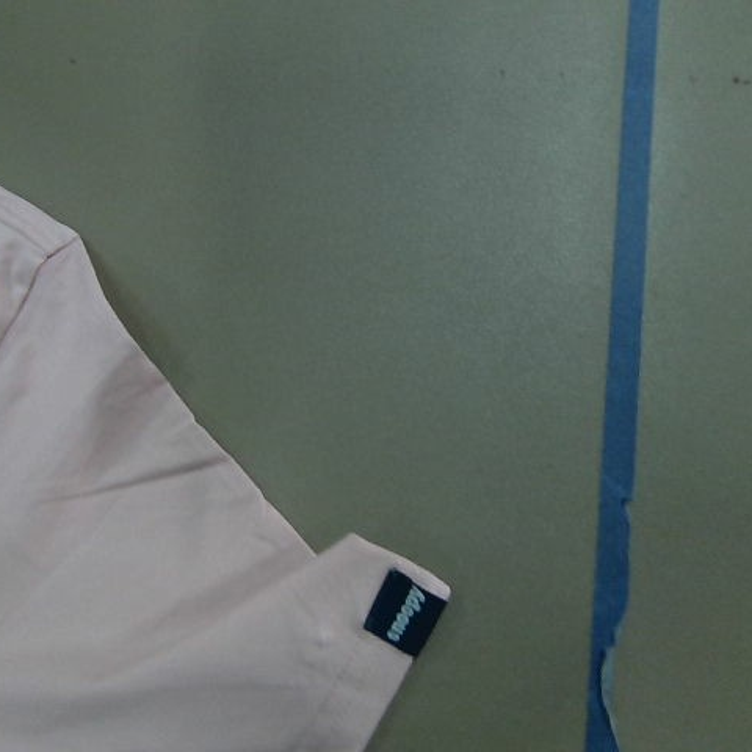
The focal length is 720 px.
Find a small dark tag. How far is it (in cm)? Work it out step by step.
Pixel: (404, 611)
Opposite edges: (386, 642), (419, 586)
Span in the image = √((419 - 386)² + (642 - 586)²) = 65 px
Real span ≈ 2.0 cm
Distance = focal length · real span / span in the image = 720 · 2.0 / 65 = 22.2 cm
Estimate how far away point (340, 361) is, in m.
0.248
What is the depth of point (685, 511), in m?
0.222
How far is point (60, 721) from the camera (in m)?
0.233
